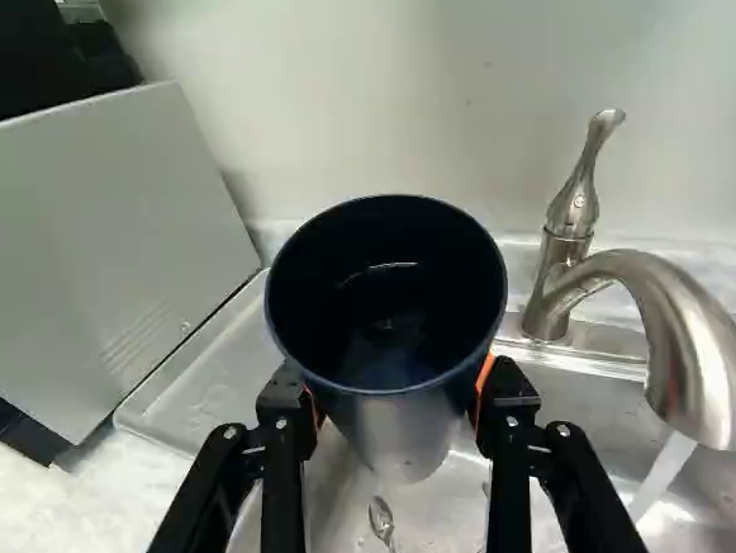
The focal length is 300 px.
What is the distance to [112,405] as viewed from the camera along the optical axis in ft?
1.233

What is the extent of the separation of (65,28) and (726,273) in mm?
801

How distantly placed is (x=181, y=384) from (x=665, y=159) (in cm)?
66.4

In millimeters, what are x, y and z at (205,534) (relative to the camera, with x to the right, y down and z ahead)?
(-50, 79, 92)

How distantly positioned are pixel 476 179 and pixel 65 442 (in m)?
0.571

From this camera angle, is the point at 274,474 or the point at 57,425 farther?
the point at 57,425

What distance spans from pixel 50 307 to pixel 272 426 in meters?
0.341

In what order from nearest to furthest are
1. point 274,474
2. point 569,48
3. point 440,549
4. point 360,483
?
point 274,474, point 569,48, point 440,549, point 360,483

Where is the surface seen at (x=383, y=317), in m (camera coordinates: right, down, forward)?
(0.008, 0.022, 0.160)

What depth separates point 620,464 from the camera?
1.267 feet

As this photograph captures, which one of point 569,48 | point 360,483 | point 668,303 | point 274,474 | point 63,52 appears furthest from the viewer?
point 360,483

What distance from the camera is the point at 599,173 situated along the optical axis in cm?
35.1

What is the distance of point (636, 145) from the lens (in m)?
0.323

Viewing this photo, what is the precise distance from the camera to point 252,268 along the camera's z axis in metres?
0.567

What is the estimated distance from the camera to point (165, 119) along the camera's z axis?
0.406 m

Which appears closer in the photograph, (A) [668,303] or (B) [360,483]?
(A) [668,303]

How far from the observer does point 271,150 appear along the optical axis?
507 mm

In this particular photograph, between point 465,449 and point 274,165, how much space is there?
0.559 meters

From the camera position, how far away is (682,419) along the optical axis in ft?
0.424

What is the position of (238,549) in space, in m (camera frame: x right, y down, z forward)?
(-0.139, 0.294, 0.321)

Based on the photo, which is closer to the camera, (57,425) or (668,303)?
(668,303)

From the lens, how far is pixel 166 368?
431mm

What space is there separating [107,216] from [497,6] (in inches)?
18.48
